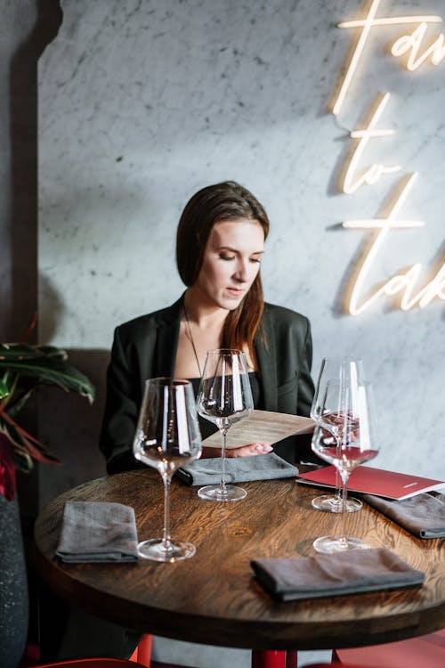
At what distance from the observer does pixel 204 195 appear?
93.7 inches

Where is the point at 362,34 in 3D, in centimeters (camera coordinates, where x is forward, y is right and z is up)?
(243, 47, 100)

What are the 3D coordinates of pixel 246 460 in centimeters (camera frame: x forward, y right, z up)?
(178, 6, -31)

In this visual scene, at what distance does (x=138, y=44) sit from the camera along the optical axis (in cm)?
261

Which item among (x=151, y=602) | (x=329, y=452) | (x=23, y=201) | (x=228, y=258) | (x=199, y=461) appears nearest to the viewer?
(x=151, y=602)

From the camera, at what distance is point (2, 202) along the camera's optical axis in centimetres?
286

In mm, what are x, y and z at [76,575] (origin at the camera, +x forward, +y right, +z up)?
(1178, -236, -392)

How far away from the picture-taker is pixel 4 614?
127 centimetres

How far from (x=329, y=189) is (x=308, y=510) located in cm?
138

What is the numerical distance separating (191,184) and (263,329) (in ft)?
1.98

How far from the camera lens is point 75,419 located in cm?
283

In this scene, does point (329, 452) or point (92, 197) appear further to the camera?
point (92, 197)

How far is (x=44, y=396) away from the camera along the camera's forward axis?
2.82 meters

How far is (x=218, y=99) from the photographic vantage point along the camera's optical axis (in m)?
2.59

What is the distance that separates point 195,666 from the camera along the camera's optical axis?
9.02 ft

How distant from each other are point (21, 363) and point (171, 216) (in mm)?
887

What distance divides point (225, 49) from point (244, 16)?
5.0 inches

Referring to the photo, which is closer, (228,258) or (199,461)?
(199,461)

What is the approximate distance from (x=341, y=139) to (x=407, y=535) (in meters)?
1.57

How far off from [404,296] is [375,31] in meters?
0.90

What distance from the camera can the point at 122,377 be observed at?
2441 millimetres

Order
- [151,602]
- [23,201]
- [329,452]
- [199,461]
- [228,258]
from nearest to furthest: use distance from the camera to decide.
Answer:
[151,602], [329,452], [199,461], [228,258], [23,201]

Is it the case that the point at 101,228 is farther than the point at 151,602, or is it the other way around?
the point at 101,228
